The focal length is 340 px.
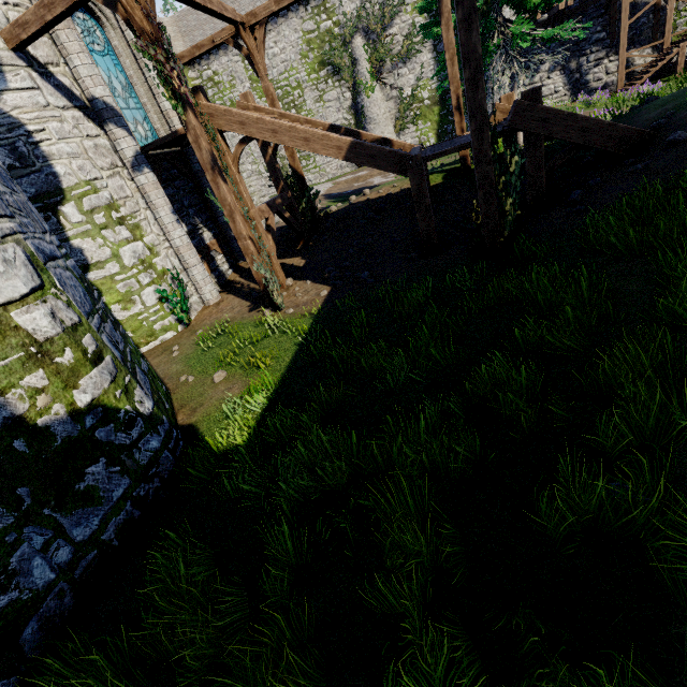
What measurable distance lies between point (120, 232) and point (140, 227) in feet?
2.49

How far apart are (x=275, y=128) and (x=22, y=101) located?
584cm

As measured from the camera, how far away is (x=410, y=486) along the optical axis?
3.80m

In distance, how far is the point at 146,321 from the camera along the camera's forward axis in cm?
1057

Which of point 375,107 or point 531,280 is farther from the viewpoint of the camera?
point 375,107

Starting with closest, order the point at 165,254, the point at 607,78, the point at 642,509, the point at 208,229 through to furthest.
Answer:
the point at 642,509 → the point at 165,254 → the point at 208,229 → the point at 607,78

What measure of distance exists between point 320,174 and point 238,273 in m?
25.0

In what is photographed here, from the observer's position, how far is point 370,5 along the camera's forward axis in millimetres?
26625

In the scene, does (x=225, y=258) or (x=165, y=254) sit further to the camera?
(x=225, y=258)

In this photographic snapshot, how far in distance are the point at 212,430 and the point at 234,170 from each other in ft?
24.6

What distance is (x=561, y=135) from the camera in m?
7.79

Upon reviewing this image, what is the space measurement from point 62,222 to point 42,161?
142 cm

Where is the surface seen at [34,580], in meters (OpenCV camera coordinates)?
(-3.28, 2.52, 3.65)

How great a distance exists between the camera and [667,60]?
20.7 meters

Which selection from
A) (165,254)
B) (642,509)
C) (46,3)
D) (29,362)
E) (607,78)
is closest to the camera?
(642,509)

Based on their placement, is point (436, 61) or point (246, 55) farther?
point (436, 61)

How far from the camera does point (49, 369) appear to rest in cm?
408

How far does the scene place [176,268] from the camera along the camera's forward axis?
36.3ft

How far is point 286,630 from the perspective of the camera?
2.84 m

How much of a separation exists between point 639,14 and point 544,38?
17.5m

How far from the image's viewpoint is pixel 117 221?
9.76m

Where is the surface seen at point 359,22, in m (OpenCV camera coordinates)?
(1.23, -25.48, 27.22)

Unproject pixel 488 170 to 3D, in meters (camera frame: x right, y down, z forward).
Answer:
(3.07, -3.66, 7.24)
